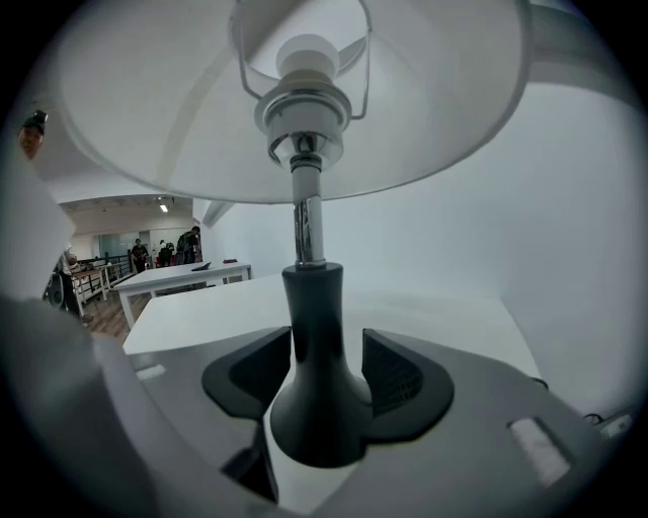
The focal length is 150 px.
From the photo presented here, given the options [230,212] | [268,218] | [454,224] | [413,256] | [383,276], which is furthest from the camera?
[230,212]

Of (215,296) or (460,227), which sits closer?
(460,227)

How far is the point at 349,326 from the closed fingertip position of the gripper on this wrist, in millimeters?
172

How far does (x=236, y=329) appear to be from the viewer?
24.3 centimetres

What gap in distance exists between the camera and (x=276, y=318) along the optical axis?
0.292 metres

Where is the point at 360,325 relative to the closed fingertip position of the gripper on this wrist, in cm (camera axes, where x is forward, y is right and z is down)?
(14.6, 6.7, 7.3)

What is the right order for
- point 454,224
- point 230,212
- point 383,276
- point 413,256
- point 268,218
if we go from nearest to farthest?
point 454,224, point 413,256, point 383,276, point 268,218, point 230,212

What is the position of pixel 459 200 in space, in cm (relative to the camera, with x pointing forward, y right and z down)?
(25.0, 27.7, -11.3)

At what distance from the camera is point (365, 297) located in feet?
1.224

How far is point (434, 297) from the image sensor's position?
0.309 m

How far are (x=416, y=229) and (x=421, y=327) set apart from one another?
0.217m

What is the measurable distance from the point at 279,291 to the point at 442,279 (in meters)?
0.443

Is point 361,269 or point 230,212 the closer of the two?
point 361,269

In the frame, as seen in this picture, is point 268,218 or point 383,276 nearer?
point 383,276

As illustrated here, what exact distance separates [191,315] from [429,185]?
631 millimetres

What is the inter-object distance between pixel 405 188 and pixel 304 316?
377 mm

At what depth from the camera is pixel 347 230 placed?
1.538ft

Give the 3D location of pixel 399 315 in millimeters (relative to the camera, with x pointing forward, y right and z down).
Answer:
(273, 143, 121)

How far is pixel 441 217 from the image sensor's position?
28.1 centimetres

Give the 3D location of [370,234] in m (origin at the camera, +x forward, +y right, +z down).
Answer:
(0.415, 0.120, -0.057)

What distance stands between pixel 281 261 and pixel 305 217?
733 millimetres

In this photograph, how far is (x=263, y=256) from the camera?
0.924 meters

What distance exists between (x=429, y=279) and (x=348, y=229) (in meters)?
0.268

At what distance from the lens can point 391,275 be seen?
38.1 centimetres

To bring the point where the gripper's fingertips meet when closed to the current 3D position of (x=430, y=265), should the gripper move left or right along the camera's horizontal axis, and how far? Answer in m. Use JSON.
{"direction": "right", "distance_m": 0.245}

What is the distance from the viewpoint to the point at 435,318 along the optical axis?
9.38 inches

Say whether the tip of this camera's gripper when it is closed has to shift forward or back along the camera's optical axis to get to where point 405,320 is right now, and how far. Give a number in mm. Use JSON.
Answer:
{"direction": "forward", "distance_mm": 145}
